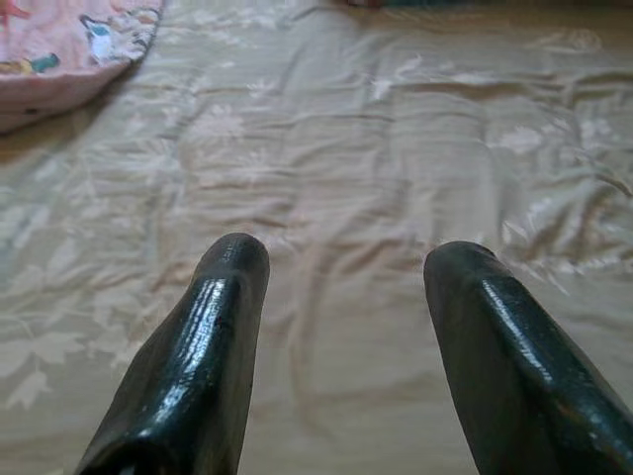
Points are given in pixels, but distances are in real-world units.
What is the distance between pixel 339,383 and pixel 336,197, measured point to point? Say it as you would aloud. Answer: Twenty-one centimetres
Is pixel 398,380 further back in the scene than pixel 609,86? Answer: No
How far back from the lens is pixel 13,32? Say it as you would aloud. Answer: Sixty-one centimetres
Which is at less depth: pixel 402,444 or pixel 584,309? Answer: Pixel 402,444
Tell me: pixel 339,383 or pixel 336,197, which is nearer the camera? Answer: Pixel 339,383
Can you estimate how far pixel 402,444 is from pixel 609,86? Say it as you would aloud. Answer: Sixty-two centimetres
What is the Euclidean distance between pixel 584,309 and pixel 398,380? Say it as you would aloud. Answer: Nineteen centimetres
